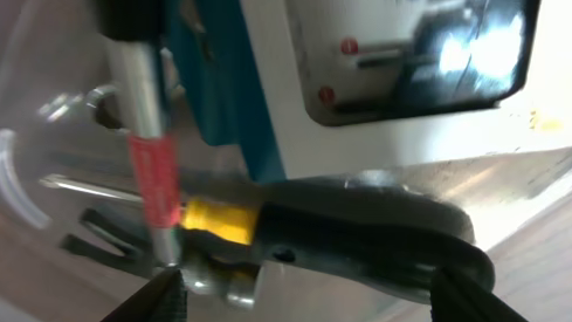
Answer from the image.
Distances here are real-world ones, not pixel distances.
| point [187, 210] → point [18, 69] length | 6.9 centimeters |
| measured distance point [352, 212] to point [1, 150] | 12.4 centimeters |
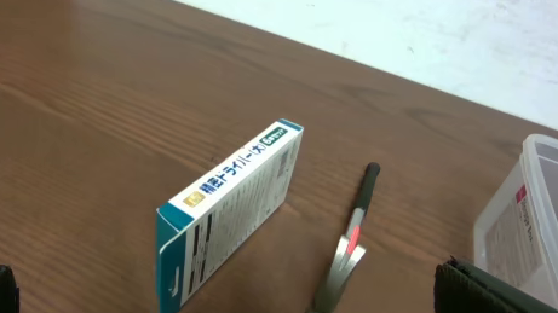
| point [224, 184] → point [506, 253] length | 20.4 centimeters |
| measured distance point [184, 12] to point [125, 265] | 46.0 centimeters |
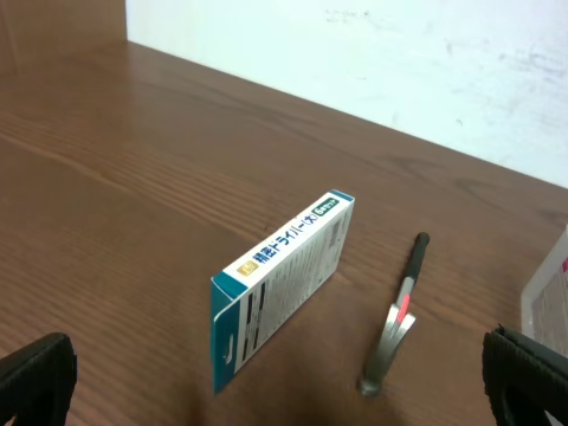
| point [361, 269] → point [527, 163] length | 37.4 centimeters |
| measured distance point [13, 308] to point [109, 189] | 14.2 centimeters |
